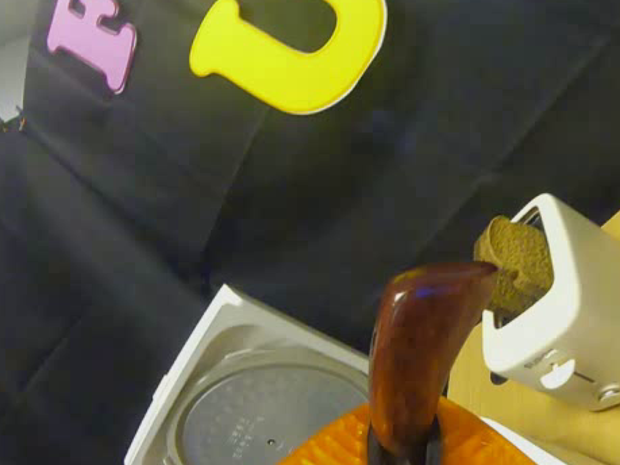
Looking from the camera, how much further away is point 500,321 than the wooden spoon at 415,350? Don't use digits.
Twenty-nine centimetres

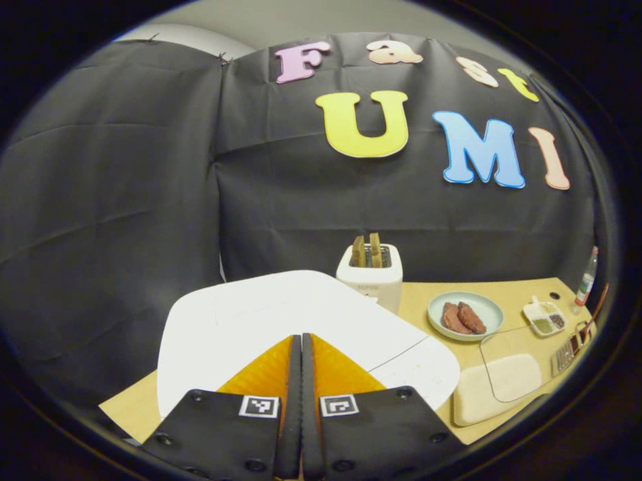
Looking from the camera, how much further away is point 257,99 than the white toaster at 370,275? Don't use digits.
Thirty-four centimetres

